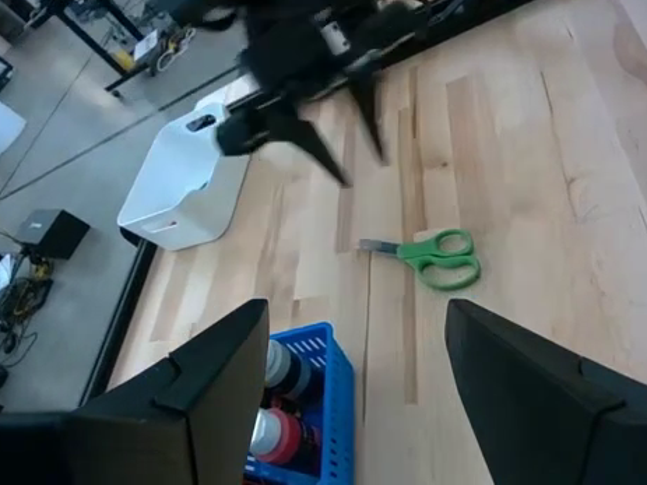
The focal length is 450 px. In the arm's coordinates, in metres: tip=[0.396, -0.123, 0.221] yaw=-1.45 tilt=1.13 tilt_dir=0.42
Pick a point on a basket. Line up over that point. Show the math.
Basket: pixel (309, 340)
Where the gripper would land: below the picture
Offset right in the picture ~ -0.138 m
Offset up in the picture ~ 0.111 m
Picture right, in the arm's axes = (cos(yaw), sin(yaw)) = (cos(-1.45), sin(-1.45)) = (0.121, -0.993)
Picture up, in the arm's axes = (-sin(yaw), cos(yaw)) = (0.993, 0.121)
Move = offset right * picture right + offset up * picture up = -0.138 * (0.121, -0.993) + 0.111 * (0.993, 0.121) = (0.094, 0.150) m
Target = tip + move = (0.396, -0.123) + (0.094, 0.150) = (0.490, 0.027) m
Length of the move = sqrt(0.094**2 + 0.150**2) = 0.177 m
Lined up before the move (within 0.02 m)? 0.177 >= 0.02, so no
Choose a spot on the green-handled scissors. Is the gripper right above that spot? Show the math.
Green-handled scissors: pixel (424, 255)
Where the gripper would land: below the picture
Offset right in the picture ~ -0.046 m
Offset up in the picture ~ 0.186 m
Picture right, in the arm's axes = (cos(yaw), sin(yaw)) = (cos(-1.45), sin(-1.45)) = (0.121, -0.993)
Picture up, in the arm's axes = (-sin(yaw), cos(yaw)) = (0.993, 0.121)
Move = offset right * picture right + offset up * picture up = -0.046 * (0.121, -0.993) + 0.186 * (0.993, 0.121) = (0.179, 0.068) m
Target = tip + move = (0.396, -0.123) + (0.179, 0.068) = (0.575, -0.055) m
Length of the move = sqrt(0.179**2 + 0.068**2) = 0.191 m
Lined up (within 0.02 m)? 0.191 >= 0.02, so no
